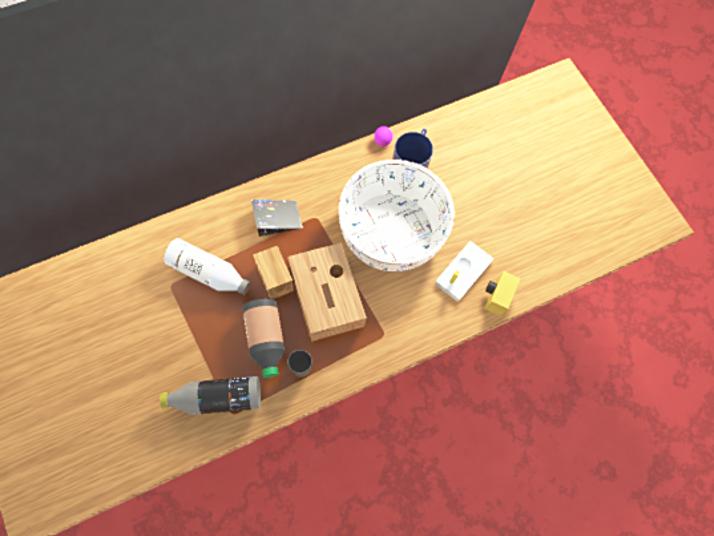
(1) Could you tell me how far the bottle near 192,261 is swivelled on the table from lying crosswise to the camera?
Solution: 26°
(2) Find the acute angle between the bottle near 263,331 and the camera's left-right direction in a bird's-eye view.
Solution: 78°
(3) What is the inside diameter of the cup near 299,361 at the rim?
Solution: 4 cm
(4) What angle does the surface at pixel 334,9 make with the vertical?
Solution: 0°
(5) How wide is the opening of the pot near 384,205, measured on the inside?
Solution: 22 cm
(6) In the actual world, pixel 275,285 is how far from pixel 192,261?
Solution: 18 cm
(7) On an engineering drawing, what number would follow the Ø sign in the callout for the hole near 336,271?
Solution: 3 cm
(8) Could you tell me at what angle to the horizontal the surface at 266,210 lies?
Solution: 24°
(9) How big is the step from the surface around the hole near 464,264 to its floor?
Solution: 1 cm
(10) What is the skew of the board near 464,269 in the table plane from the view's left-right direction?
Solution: 50°
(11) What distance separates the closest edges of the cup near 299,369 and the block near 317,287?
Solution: 4 cm
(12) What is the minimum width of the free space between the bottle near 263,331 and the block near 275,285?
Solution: 2 cm
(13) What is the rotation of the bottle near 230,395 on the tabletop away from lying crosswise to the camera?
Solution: 6°
